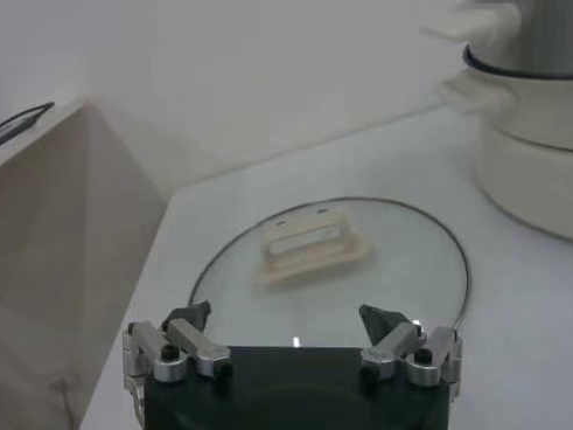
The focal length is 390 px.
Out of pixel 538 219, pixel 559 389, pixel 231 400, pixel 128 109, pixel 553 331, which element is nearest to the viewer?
pixel 231 400

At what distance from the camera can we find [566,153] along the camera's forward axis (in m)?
0.299

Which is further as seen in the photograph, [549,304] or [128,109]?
[128,109]

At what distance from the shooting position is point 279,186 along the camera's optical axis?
1.913 ft

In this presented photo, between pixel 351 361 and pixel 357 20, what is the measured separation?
1.815 feet

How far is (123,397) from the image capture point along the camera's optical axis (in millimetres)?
337

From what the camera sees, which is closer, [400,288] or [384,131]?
[400,288]

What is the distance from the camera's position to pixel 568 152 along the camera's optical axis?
0.298 metres

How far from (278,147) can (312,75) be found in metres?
0.132

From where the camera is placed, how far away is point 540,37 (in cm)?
26.7

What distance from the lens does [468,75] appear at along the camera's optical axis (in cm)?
35.2

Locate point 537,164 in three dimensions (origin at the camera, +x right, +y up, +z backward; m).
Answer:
(0.207, 0.042, -0.322)

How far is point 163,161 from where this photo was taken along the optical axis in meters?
0.671

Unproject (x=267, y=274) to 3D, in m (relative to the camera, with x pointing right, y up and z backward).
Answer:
(-0.019, -0.057, -0.374)

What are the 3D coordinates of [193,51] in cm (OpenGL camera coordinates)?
(-14.4, 24.9, -58.2)

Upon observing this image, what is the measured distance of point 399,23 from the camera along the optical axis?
584mm

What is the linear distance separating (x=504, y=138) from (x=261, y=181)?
353 millimetres

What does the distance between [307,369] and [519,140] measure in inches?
11.41

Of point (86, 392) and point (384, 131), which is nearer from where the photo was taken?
point (384, 131)

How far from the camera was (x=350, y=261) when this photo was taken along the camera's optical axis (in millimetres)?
361

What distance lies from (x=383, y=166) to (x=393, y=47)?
0.665ft

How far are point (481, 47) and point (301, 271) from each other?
24.5 cm

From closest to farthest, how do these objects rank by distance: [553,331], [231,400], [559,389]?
[231,400]
[559,389]
[553,331]
